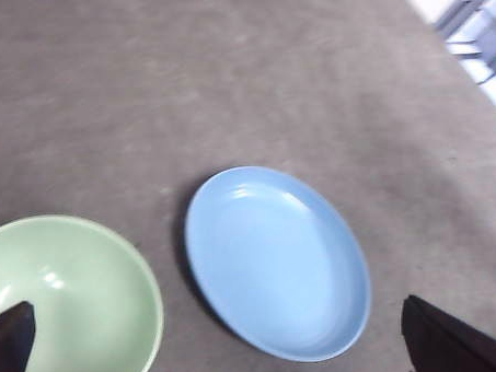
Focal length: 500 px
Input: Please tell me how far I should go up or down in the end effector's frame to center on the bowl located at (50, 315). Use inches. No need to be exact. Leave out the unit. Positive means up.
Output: -6
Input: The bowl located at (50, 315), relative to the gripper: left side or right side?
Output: left
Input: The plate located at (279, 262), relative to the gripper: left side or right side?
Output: right
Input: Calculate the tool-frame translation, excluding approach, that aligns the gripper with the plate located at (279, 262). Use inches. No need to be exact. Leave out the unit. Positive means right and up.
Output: 2, -6
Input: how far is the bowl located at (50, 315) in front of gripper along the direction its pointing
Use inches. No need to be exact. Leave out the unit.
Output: 8
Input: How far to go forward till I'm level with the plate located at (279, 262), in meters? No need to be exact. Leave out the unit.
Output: 0.33
